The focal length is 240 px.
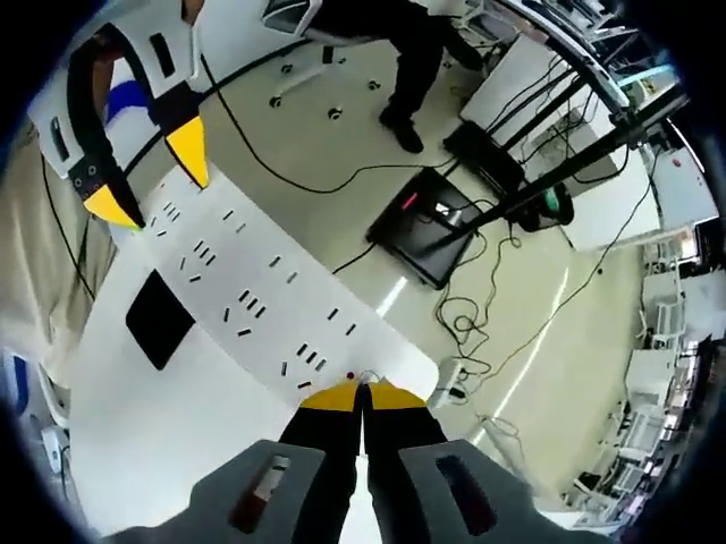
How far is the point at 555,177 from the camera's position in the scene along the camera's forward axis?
0.380 metres

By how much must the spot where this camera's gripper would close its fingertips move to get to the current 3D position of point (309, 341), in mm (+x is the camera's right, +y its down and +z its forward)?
(-39, -21, -9)

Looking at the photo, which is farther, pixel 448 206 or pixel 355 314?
pixel 448 206

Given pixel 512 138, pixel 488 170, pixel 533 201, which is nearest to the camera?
pixel 512 138

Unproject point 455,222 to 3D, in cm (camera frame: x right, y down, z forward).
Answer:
(38.3, -21.8, 91.2)

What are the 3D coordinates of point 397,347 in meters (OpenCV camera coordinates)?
(0.020, 0.040, 0.129)

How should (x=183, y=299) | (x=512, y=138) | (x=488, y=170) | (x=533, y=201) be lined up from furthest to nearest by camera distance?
(x=488, y=170) → (x=533, y=201) → (x=512, y=138) → (x=183, y=299)

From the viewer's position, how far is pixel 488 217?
66.6 cm

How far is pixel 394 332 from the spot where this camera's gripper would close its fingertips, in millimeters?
25

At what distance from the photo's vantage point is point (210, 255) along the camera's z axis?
115 millimetres

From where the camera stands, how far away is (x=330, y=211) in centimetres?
93.7

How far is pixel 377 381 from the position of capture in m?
0.121

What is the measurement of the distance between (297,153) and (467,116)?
1015 millimetres

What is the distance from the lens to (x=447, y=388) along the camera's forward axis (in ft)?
2.585

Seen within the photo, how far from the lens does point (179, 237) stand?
11.2 cm

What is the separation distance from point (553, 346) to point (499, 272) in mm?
639

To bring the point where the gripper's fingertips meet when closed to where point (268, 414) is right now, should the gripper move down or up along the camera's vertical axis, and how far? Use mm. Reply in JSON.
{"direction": "down", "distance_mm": 29}

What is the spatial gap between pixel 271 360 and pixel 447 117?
1.515 meters

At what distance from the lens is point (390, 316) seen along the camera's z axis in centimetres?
90.1

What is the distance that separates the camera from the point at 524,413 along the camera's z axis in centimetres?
95.5

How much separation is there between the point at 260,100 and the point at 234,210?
4.286ft

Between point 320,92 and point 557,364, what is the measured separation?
210.9 cm

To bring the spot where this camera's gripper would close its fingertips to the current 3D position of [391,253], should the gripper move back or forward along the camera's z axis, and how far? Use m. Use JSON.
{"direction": "forward", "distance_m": 0.777}

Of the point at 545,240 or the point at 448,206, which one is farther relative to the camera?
the point at 545,240

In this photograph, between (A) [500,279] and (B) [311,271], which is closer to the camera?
(B) [311,271]

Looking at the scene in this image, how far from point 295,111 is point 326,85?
28.1cm

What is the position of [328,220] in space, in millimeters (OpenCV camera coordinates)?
(-134, -221, 932)
